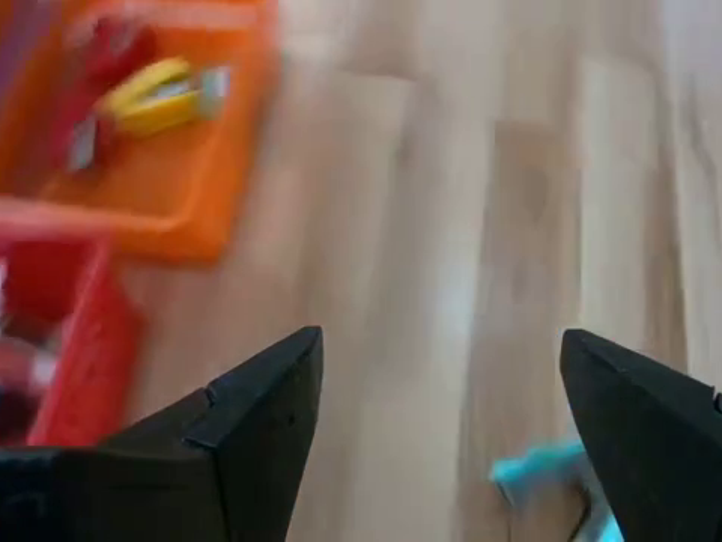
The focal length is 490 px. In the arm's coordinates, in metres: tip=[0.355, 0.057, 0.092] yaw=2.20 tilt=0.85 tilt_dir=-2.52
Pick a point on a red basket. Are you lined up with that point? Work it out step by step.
Red basket: at (62, 286)
Spot straight below the gripper: (427, 432)
Offset right in the picture ≈ -0.132 m
Offset up in the picture ≈ 0.043 m
Picture right, in the arm's axes = (cos(yaw), sin(yaw)) = (cos(2.20), sin(2.20)) = (-0.589, 0.808)
Picture up, in the arm's axes = (-sin(yaw), cos(yaw)) = (-0.808, -0.589)
Move = offset right × picture right + offset up × picture up = -0.132 × (-0.589, 0.808) + 0.043 × (-0.808, -0.589) = (0.043, -0.132) m
Goal = tip + move = (0.355, 0.057) + (0.043, -0.132) = (0.398, -0.075) m
Length of the move = √(0.043² + (-0.132)²) = 0.139 m
Lined up (within 0.02 m)? 0.139 ≥ 0.02, so no
